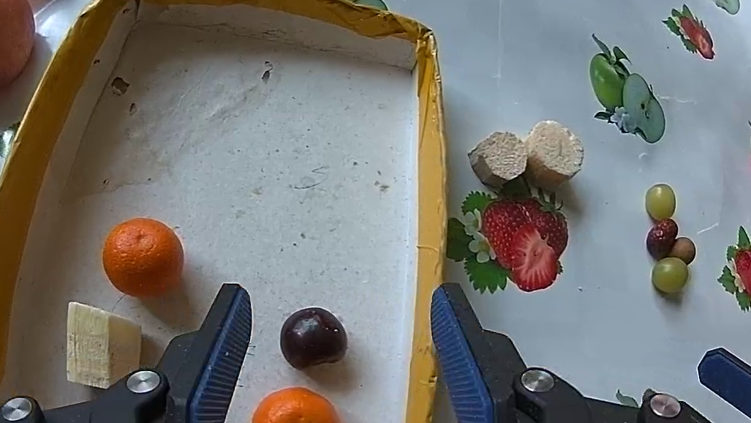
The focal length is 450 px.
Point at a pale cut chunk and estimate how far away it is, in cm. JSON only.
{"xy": [99, 345], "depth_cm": 15.1}
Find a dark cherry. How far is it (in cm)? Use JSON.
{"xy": [314, 337], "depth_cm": 17.8}
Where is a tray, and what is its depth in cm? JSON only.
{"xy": [2, 202], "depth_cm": 15.2}
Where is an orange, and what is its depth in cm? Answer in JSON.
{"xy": [142, 257], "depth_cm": 16.9}
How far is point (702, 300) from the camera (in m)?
0.243
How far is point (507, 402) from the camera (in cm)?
7.1
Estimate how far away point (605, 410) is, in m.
0.068
